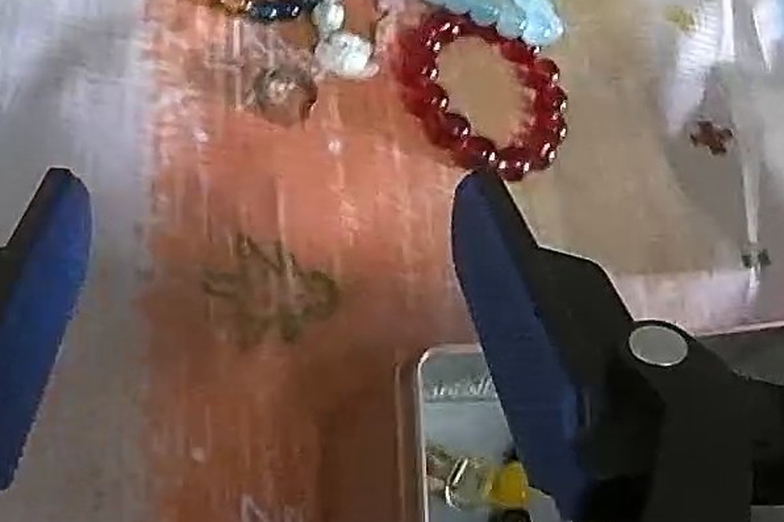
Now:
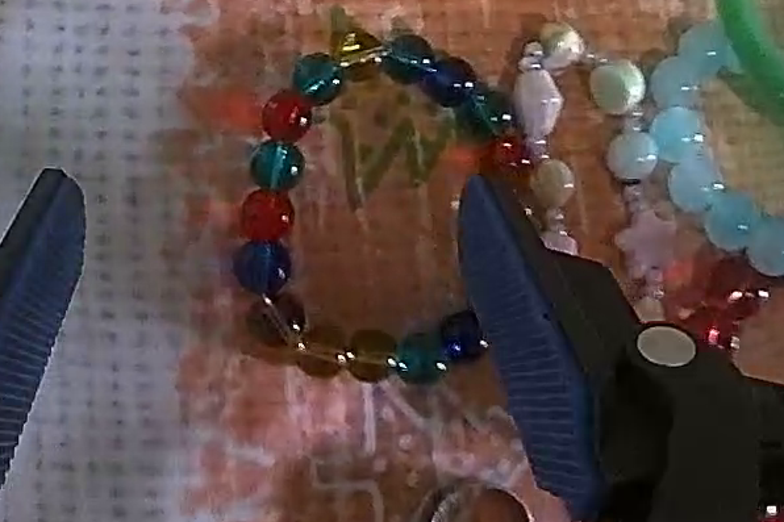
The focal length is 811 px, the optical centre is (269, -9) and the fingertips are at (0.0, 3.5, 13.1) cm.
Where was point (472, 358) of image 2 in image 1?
[290, 18]
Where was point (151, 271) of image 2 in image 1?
out of view
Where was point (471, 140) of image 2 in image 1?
out of view
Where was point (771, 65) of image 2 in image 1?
out of view
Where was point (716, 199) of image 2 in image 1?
out of view
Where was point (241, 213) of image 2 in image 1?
out of view
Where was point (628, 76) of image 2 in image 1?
out of view
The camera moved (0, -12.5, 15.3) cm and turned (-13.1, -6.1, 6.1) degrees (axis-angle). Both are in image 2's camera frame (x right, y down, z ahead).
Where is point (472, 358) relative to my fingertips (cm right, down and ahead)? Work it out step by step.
In image 1: (290, 18)
Lens distortion: significant, but it mostly cancels in the depth
With the camera's turn undone = (290, 18) rotated by (13.1, 6.1, -6.1) degrees = (371, -177)
Disparity in y = -177 - 358 = -535 px
Pixels from centre = -177 - (-9) = -168 px
Depth = (focal length * move down - pixels from centre * move ahead) / disparity = (811 * (-12.5) - (-168) * 15.3) / (-535) = (-10137.5 - (-2570.4)) / (-535) = -7567.1 / (-535) = 14.1 cm
Right of the camera ~ 3.9 cm
Down from the camera ~ 7.1 cm
Offset = (right, down, depth) - fingertips = (3.9, 7.1, 14.1) - (0.0, 3.5, 13.1) = (3.9, 3.6, 1.0) cm
Between the fingers? no
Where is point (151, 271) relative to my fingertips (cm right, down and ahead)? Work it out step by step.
In image 1: out of view, so can't triangulate
Estimated depth ~ 13.5 cm
Right of the camera ~ -2.1 cm
Down from the camera ~ 4.9 cm
Offset = (right, down, depth) - fingertips = (-2.1, 4.9, 13.5) - (0.0, 3.5, 13.1) = (-2.1, 1.4, 0.4) cm
Between the fingers? maybe
